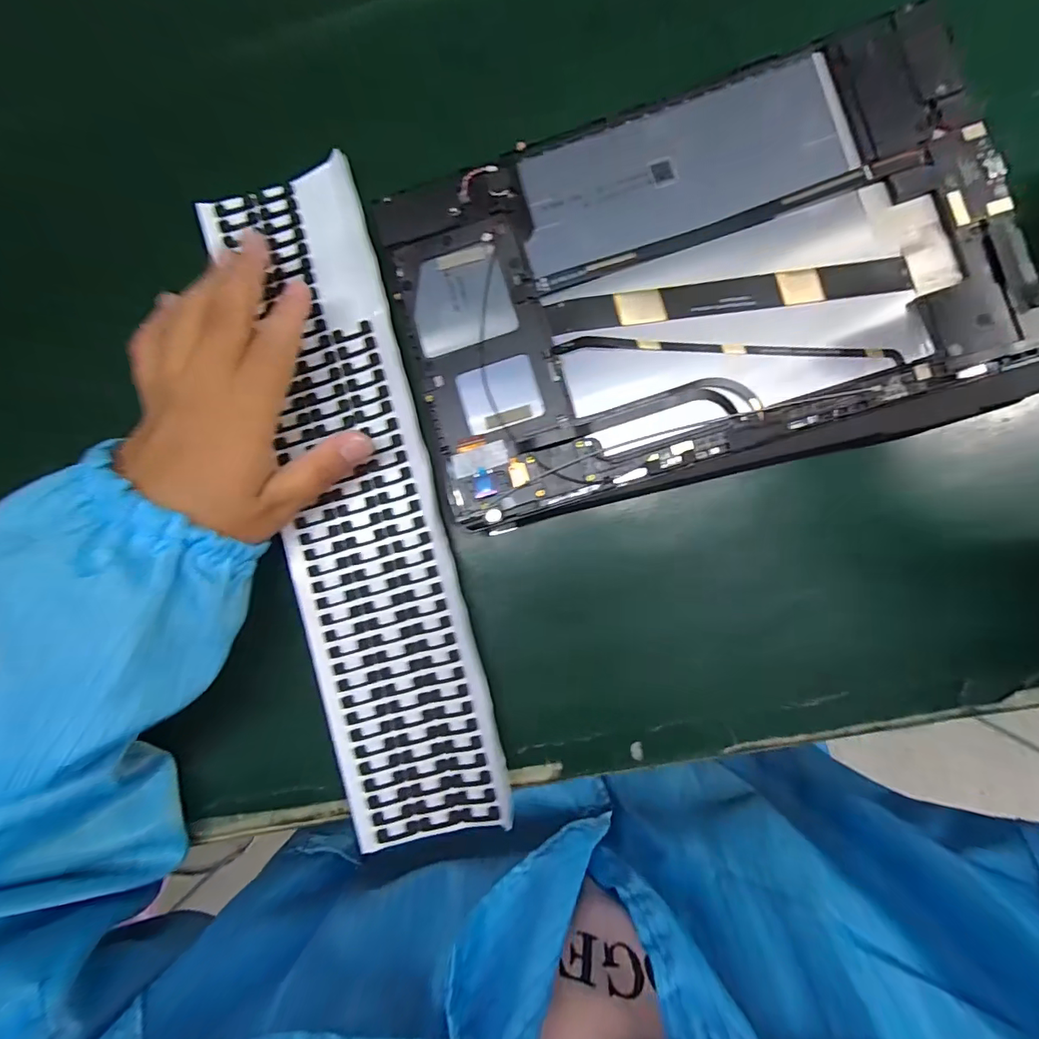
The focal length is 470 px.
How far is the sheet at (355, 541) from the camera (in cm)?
22.1
